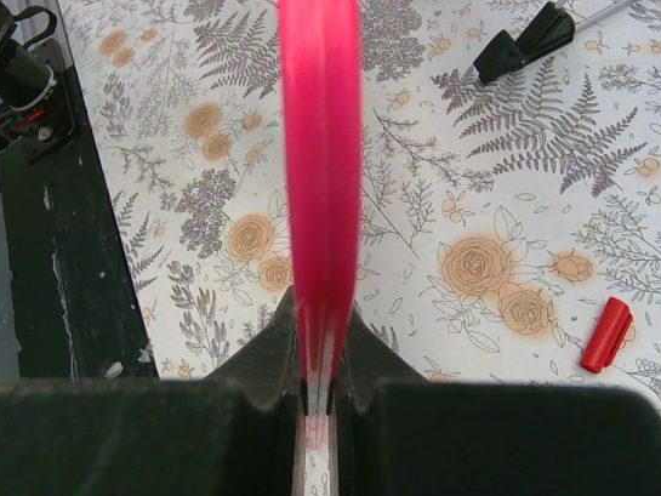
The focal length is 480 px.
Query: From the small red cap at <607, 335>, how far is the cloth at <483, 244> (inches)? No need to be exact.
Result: Around 3 in.
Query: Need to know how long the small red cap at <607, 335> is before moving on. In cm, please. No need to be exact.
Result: Around 4 cm.
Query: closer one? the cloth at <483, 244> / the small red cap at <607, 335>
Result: The small red cap.
